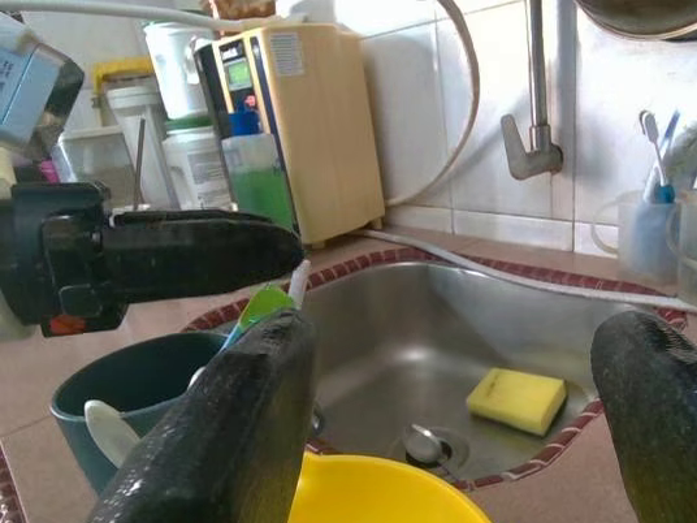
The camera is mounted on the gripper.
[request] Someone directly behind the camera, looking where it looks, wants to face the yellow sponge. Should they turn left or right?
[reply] Right
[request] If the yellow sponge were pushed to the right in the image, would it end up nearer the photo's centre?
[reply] No
